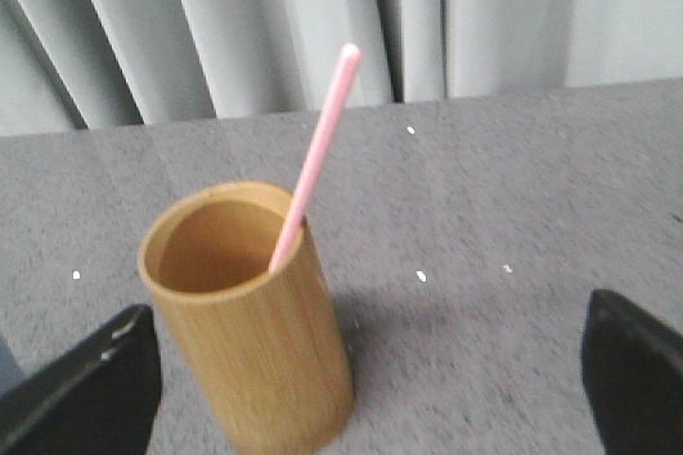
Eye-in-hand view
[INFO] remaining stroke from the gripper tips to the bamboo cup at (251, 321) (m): 0.14
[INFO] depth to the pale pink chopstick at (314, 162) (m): 0.27
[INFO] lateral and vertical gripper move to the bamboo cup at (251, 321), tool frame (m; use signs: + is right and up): (-0.05, -0.09)
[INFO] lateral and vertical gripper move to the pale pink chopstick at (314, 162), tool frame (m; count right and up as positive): (-0.03, -0.02)
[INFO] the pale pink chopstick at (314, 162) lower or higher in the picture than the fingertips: higher
